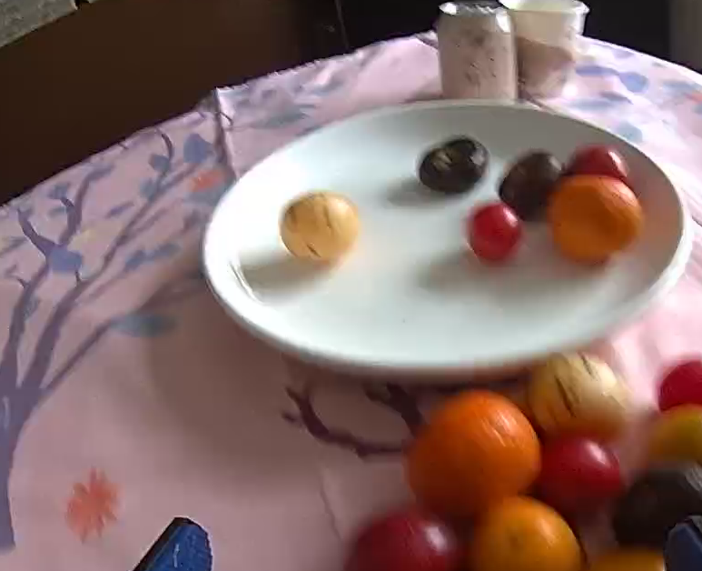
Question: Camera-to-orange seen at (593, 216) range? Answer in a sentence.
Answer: The camera is 0.245 meters from the orange seen at (593, 216).

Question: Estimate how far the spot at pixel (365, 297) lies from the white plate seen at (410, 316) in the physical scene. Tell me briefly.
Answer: 0.029 meters

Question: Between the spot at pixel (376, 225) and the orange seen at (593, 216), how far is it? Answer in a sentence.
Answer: The distance is about 0.130 meters.

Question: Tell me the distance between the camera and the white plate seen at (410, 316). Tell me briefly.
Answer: Maybe 0.261 meters.

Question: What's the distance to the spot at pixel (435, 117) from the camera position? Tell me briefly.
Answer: Depth: 0.388 meters.

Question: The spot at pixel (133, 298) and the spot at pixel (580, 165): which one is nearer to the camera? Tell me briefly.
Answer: The spot at pixel (580, 165), by the look of it.

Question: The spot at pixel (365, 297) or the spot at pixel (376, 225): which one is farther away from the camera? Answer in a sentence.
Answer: The spot at pixel (376, 225) sits farther back.

